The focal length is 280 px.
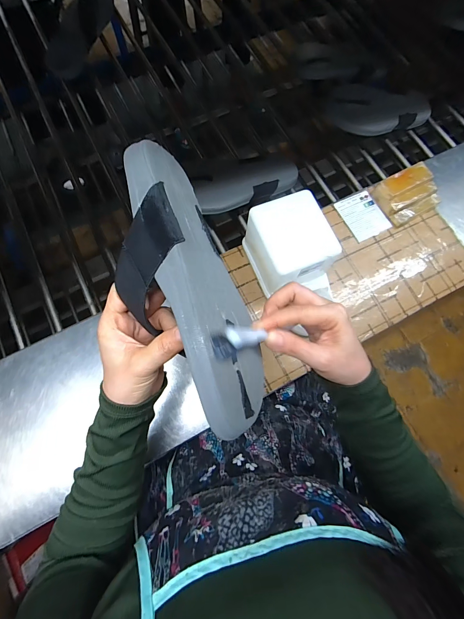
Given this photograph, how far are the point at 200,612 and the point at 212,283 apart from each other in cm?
21.9

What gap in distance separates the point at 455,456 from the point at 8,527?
4.782 ft

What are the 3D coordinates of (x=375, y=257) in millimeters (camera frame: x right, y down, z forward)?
(251, -91, 489)

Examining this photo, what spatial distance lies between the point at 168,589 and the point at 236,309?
20.4cm

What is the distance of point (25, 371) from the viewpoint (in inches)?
16.99

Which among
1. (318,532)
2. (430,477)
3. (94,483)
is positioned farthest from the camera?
(430,477)

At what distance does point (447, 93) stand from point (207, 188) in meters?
0.719

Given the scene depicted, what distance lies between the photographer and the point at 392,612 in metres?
0.163

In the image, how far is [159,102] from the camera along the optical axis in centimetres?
105.2

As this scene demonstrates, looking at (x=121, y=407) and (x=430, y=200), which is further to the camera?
(x=430, y=200)

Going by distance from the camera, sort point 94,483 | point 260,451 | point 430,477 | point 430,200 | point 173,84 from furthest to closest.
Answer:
point 173,84
point 430,200
point 260,451
point 430,477
point 94,483

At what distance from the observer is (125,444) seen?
0.263 meters

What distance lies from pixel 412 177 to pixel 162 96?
98.9cm

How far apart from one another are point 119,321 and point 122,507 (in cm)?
19.7

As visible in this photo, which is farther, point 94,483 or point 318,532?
point 94,483

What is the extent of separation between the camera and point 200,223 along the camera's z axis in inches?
11.23

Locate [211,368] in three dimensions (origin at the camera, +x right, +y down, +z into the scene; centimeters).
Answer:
(-1.4, 3.9, 19.4)

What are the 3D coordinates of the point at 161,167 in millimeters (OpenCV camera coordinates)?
(-67, -136, 265)

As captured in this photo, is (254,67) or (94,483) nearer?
(94,483)

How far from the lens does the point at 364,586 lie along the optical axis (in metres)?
0.176

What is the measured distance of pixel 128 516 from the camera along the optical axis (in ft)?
1.013

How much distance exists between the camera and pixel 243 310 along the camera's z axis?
10.88 inches

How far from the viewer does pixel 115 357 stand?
0.239 meters
